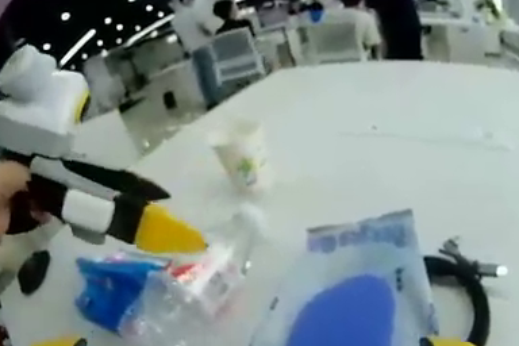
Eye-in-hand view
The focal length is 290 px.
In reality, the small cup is 0.06 m wide.
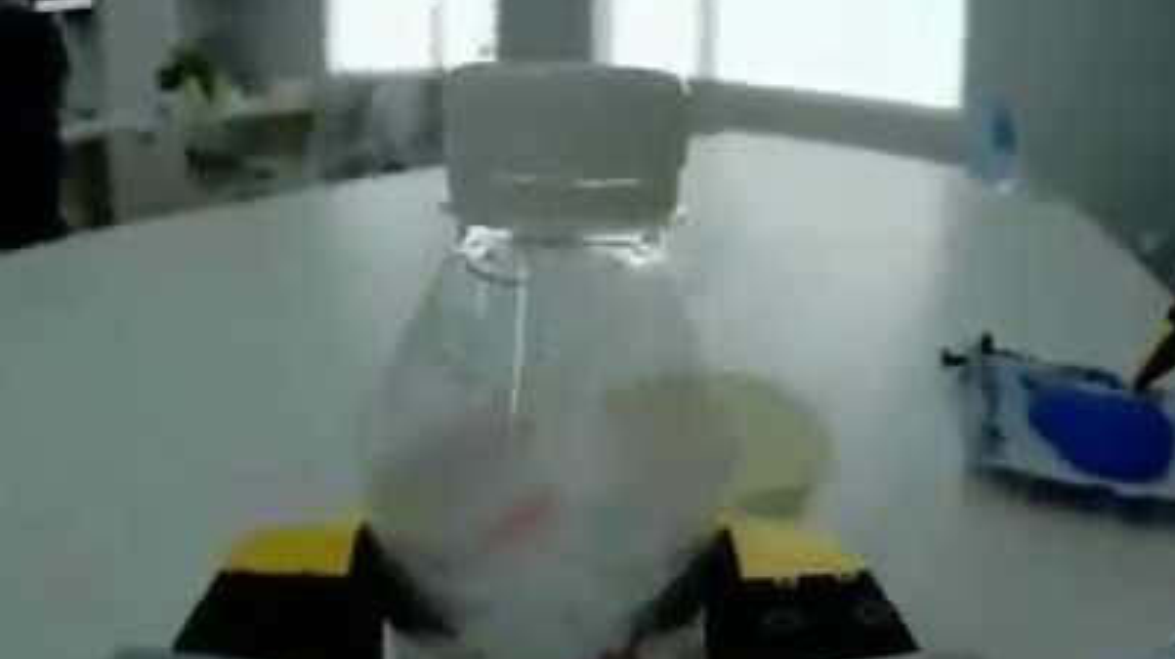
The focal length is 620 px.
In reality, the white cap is 0.02 m wide.
